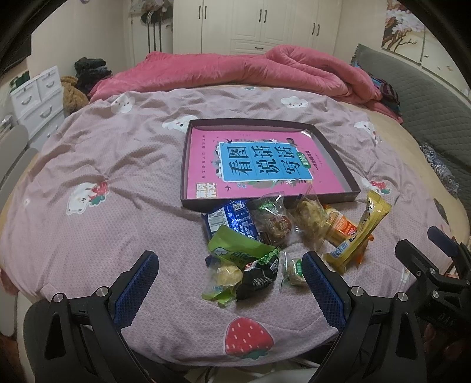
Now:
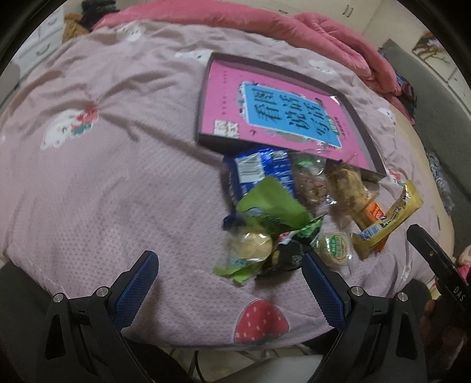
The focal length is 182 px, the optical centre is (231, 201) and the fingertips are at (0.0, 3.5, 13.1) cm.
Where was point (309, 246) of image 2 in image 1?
[270, 271]
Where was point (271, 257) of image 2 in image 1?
[240, 282]
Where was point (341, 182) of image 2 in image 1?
[303, 213]
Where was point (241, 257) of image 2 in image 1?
[219, 284]
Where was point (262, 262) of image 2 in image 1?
[234, 286]
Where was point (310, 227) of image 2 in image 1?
[267, 255]
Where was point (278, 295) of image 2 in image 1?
[257, 313]
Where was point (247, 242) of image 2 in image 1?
[221, 272]
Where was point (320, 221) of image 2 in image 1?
[277, 250]
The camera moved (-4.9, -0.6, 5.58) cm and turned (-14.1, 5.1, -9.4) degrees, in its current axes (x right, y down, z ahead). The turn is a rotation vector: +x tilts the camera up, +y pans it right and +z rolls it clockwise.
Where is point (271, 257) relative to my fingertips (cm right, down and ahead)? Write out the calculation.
Match in image 1: (240, 282)
Lens distortion: small
With the camera's turn undone = (240, 282) rotated by (14.1, -5.1, 9.4) degrees = (215, 232)
Disparity in x = 215 - 271 = -56 px
Pixels from centre = 215 - 231 = -16 px
Depth = (focal length * move right - pixels from centre * move ahead) / disparity = (182 * (-4.9) - (-16) * 5.58) / (-56) = (-891.8 - (-89.28)) / (-56) = -802.52 / (-56) = 14.3 cm
Right of the camera ~ 3.3 cm
Down from the camera ~ 4.6 cm
Offset = (right, down, depth) - fingertips = (3.3, 4.6, 14.3) - (0.0, 3.5, 13.1) = (3.3, 1.1, 1.2) cm
Is that point where the fingertips would close? maybe
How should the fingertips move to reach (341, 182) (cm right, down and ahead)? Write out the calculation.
Match in image 1: (303, 213)
Lens distortion: too large to triangulate
Depth by eye ~ 17.9 cm
Right of the camera ~ 12.4 cm
Down from the camera ~ -2.2 cm
Offset = (right, down, depth) - fingertips = (12.4, -2.2, 17.9) - (0.0, 3.5, 13.1) = (12.4, -5.7, 4.8) cm
Is that point where the fingertips would close? no
